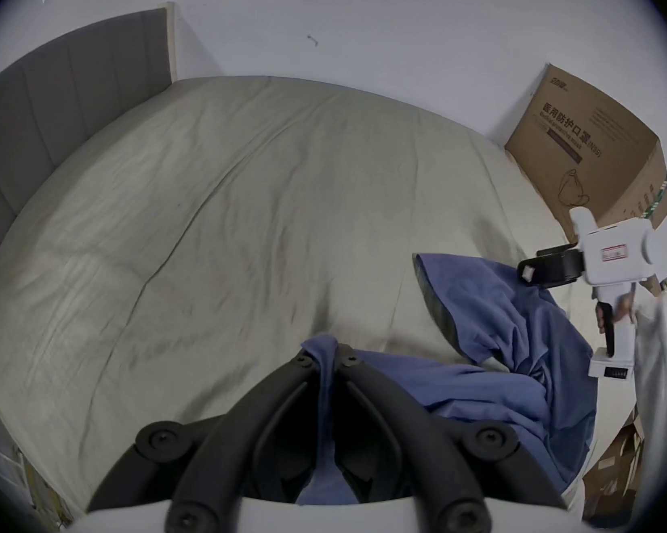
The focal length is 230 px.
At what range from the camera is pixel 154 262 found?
7.97 inches

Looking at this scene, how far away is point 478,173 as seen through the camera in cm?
48.1

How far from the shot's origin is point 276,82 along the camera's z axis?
0.59 m

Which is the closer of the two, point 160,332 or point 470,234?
point 160,332

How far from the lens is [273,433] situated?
0.182 ft

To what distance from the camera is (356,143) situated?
16.20 inches

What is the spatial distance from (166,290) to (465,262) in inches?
14.01

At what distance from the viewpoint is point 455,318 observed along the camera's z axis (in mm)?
233

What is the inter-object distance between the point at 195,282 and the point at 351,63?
88.3 centimetres

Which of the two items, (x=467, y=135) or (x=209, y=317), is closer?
(x=209, y=317)

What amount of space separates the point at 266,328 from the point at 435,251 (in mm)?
230

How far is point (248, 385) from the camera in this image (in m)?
0.17

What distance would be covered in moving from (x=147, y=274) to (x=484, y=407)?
354 mm

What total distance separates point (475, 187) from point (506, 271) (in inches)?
9.38

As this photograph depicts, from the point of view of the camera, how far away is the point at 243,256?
0.758ft

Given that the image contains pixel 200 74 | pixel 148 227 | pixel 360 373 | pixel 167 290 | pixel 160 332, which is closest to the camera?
pixel 360 373

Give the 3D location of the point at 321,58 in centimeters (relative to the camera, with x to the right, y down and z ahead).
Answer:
(-3.7, -75.1, 60.3)

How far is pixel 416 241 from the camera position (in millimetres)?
293

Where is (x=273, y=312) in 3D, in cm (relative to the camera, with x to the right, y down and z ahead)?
(-5.5, 4.3, 20.6)

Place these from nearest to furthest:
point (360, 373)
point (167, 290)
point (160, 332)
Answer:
point (360, 373)
point (160, 332)
point (167, 290)

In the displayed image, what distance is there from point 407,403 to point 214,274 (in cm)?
21.1

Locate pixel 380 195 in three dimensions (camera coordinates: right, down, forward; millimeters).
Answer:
(72, -107, 331)
